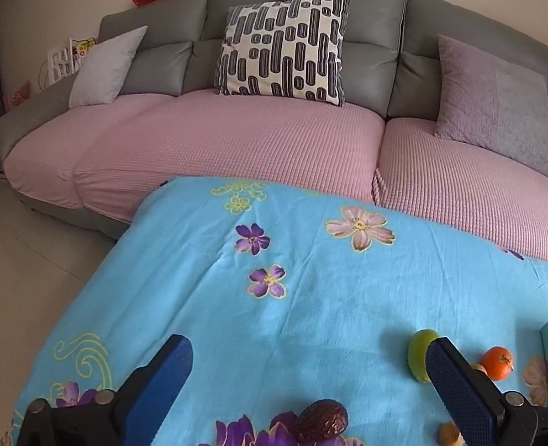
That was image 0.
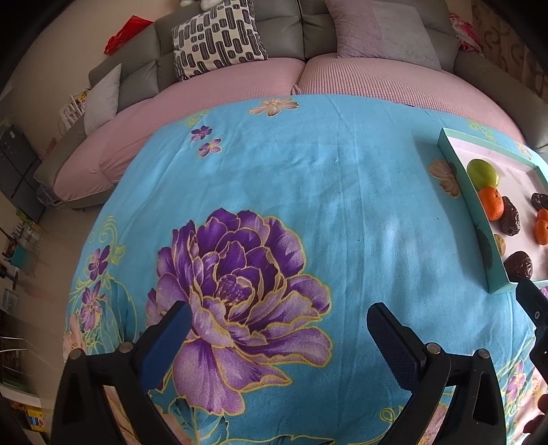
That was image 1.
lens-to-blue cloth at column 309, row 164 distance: 23.3 cm
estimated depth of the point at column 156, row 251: 20.4 cm
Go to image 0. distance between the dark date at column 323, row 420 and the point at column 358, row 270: 17.0 cm
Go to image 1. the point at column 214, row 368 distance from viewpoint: 13.9 cm
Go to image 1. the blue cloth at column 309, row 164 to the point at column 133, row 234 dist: 23.5 cm
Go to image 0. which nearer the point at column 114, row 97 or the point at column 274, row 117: the point at column 274, row 117
